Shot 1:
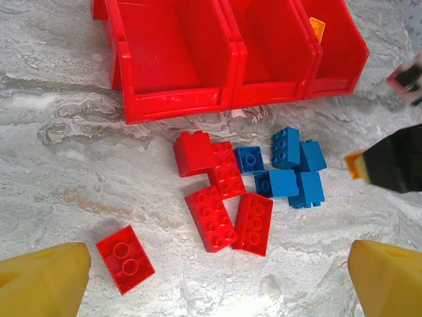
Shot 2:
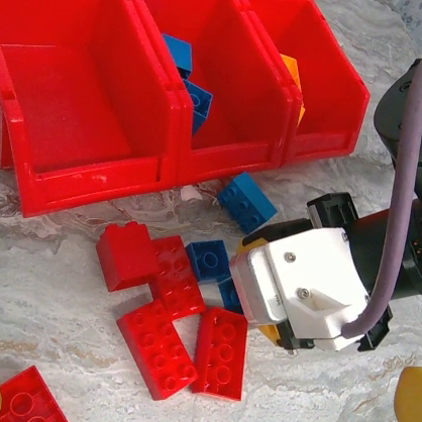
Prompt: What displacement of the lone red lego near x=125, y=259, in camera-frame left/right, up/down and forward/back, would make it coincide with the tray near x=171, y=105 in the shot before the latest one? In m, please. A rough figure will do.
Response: 0.03 meters to the right; 0.14 meters up; 0.04 meters forward

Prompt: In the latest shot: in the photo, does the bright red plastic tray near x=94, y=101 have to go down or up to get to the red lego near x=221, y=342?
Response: down

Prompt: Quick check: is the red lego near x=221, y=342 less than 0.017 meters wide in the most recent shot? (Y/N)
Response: N

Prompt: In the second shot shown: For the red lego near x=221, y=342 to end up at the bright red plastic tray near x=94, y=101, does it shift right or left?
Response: left

